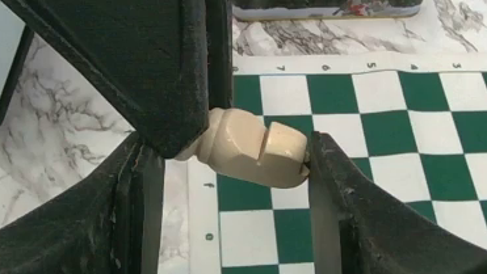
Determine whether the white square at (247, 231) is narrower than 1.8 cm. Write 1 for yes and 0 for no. 0
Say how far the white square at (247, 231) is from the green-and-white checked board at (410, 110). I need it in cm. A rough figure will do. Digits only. 16
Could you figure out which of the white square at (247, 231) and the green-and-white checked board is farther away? green-and-white checked board
